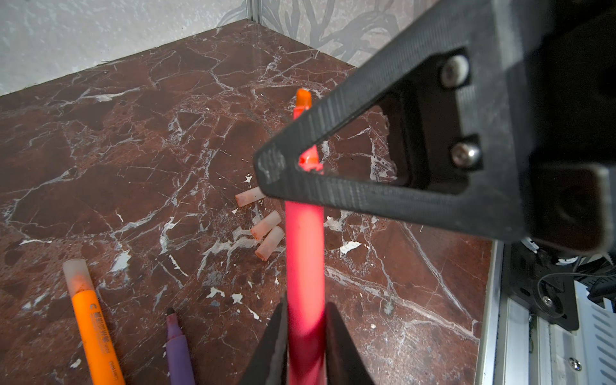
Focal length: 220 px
Work out how far the gripper fingertips are from the held pink-red pen at (305, 253).
A: 1.7 cm
B: 0.5 cm
C: 3.0 cm
D: 1.0 cm
=> C: 3.0 cm
